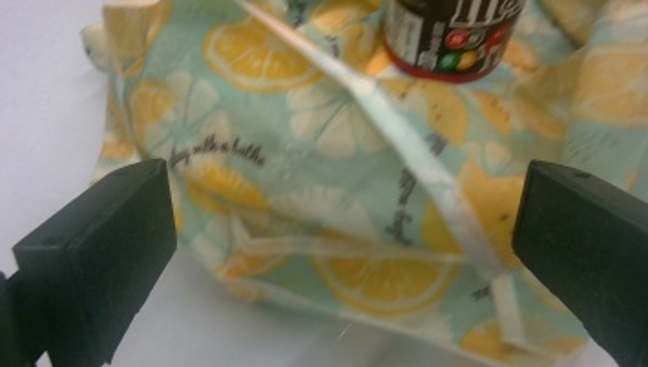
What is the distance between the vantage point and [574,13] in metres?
0.210

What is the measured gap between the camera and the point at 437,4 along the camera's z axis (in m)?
0.176

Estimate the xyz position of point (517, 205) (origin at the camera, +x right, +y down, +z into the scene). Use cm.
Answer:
(4.6, 0.5, 9.4)

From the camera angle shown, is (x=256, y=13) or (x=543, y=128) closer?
(x=256, y=13)

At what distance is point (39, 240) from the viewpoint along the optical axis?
60 millimetres

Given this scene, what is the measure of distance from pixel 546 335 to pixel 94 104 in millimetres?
235

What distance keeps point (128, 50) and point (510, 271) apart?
0.152 metres

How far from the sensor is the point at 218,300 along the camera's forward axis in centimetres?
15.1

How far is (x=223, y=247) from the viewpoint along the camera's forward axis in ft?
0.511

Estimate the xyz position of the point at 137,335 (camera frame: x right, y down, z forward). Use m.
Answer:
(-0.070, 0.057, 0.145)

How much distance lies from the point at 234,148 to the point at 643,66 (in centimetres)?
14.7

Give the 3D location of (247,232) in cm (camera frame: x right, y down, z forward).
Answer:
(-2.7, 1.8, 14.1)

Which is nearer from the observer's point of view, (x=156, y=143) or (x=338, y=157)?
(x=338, y=157)

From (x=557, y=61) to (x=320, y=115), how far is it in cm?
14.7

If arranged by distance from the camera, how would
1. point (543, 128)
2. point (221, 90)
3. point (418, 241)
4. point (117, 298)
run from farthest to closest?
point (543, 128), point (221, 90), point (418, 241), point (117, 298)

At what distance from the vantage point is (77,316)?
6.2 cm

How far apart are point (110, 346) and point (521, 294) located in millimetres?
125

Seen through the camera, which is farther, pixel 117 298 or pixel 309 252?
pixel 309 252

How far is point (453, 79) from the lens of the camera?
0.672 feet

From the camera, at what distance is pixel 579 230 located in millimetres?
73

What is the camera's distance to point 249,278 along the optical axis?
13.0cm

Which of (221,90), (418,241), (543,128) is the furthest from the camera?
(543,128)

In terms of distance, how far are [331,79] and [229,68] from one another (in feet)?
0.127
